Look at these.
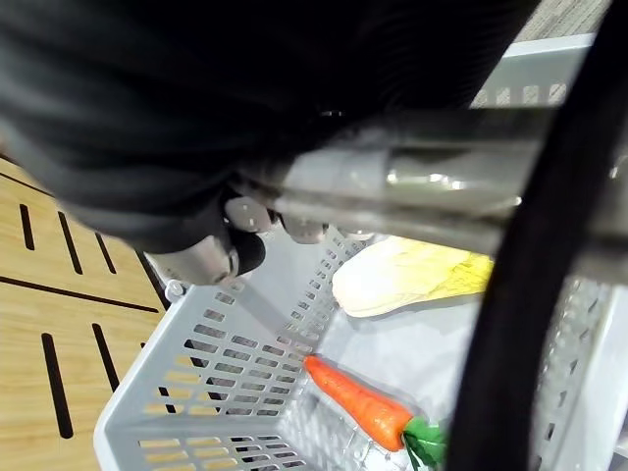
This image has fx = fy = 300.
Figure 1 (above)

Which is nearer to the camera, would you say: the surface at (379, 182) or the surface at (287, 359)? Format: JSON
{"answer": "surface at (379, 182)"}

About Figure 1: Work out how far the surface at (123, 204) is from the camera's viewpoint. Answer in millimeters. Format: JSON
{"answer_mm": 65}

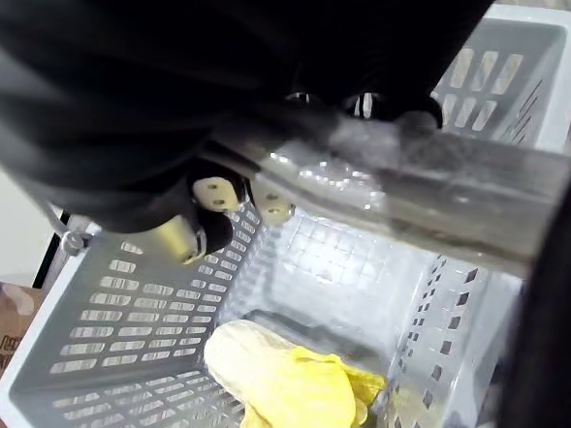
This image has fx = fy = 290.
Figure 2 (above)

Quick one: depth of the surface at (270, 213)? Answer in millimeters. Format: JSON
{"answer_mm": 99}

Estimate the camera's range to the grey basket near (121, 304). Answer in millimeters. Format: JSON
{"answer_mm": 248}

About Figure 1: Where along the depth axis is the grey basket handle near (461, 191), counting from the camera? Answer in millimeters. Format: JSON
{"answer_mm": 53}

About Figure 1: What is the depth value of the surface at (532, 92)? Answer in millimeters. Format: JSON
{"answer_mm": 182}

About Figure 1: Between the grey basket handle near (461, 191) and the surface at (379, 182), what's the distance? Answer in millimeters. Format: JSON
{"answer_mm": 15}

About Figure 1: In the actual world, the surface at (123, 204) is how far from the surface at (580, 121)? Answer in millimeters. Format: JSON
{"answer_mm": 83}

